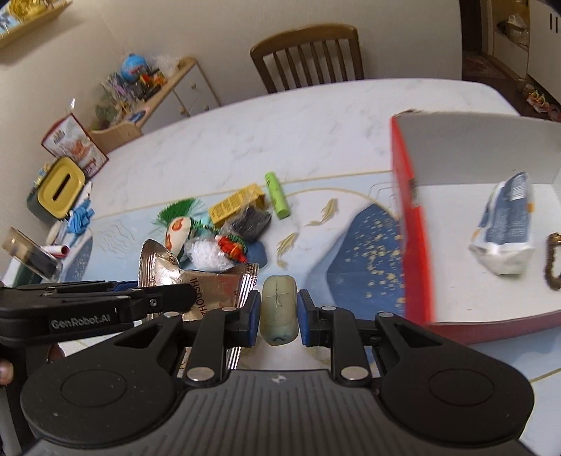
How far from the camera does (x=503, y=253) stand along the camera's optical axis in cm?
19.3

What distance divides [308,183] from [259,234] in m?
0.10

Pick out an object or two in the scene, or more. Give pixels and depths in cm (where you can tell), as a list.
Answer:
- open red box (414,224): 17.8 cm
- pale soap-like bar (279,308): 12.8 cm
- yellow carton (235,207): 34.5 cm
- table (281,119): 48.7 cm
- white pouch (504,234)
- green tube (276,194): 35.4 cm

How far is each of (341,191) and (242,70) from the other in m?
1.08

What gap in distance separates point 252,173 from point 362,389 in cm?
39.8

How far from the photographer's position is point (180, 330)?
8.2cm

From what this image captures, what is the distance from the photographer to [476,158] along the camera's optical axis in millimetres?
243

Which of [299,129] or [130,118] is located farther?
[130,118]

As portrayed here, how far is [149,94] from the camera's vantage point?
881 mm

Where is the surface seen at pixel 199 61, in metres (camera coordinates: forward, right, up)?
(1.049, -0.385, 0.847)

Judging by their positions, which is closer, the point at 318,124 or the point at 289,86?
the point at 318,124

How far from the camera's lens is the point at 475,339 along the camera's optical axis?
0.16 meters

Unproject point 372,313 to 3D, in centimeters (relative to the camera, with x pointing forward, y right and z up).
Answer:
(24.4, 9.5, -8.0)

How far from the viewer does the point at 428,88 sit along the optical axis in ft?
1.35

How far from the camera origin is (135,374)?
1.98 inches

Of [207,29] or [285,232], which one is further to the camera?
[207,29]

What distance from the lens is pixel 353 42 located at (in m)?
0.80

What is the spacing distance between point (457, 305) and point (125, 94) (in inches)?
52.02
